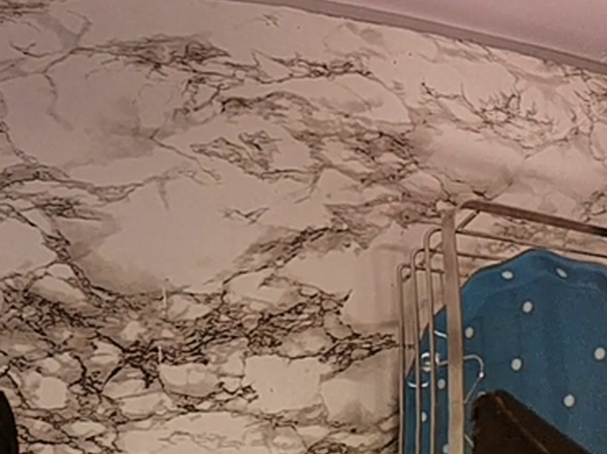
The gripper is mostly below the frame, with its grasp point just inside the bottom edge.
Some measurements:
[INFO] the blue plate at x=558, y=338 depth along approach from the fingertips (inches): 6
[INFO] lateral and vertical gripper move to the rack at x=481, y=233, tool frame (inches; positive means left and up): (-9, -7)
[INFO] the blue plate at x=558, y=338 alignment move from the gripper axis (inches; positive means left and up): (-7, -5)
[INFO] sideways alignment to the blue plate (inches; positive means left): -7
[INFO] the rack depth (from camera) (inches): 18
